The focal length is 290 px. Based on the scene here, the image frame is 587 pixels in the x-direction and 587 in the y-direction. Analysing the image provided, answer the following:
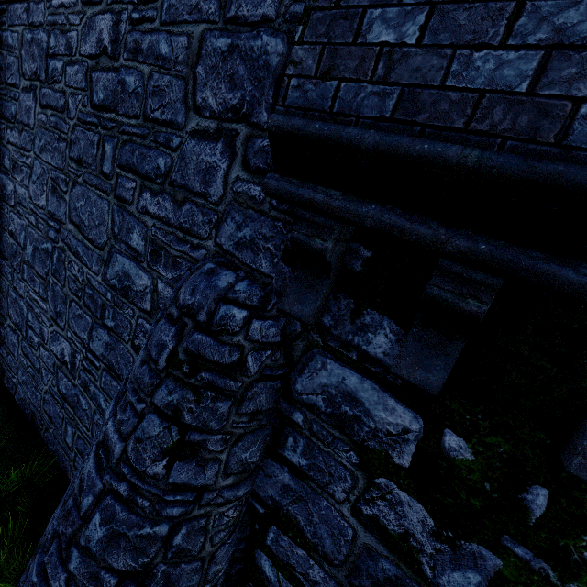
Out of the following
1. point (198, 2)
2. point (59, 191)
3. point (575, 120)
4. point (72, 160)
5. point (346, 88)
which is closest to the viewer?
point (575, 120)

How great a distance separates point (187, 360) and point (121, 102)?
361 centimetres

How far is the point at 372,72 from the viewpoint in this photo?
169 centimetres

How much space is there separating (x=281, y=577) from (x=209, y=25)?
18.4ft

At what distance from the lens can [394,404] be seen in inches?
88.0

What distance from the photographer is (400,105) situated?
5.32 feet

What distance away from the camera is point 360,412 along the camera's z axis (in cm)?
238

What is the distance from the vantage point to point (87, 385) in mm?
4930

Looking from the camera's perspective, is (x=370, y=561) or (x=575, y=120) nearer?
(x=575, y=120)

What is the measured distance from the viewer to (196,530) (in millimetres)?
2561

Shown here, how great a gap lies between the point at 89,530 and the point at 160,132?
13.3 ft

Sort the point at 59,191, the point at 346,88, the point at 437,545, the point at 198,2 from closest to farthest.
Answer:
1. the point at 346,88
2. the point at 437,545
3. the point at 198,2
4. the point at 59,191

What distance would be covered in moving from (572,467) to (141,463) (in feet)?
9.69

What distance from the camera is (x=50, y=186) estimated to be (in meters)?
5.13

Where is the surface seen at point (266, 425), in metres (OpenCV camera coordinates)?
(-0.26, 1.25, 2.78)

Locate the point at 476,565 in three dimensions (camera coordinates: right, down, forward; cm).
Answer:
(125, 186, 201)

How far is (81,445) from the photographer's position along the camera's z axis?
5.23 metres

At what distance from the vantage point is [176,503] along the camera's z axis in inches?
97.2

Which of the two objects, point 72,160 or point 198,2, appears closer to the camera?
point 198,2

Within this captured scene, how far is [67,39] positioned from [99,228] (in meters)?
2.96

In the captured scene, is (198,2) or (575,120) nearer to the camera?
(575,120)

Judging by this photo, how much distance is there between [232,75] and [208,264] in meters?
1.84

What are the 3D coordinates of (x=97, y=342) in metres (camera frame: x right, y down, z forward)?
(-3.10, 0.78, 4.64)
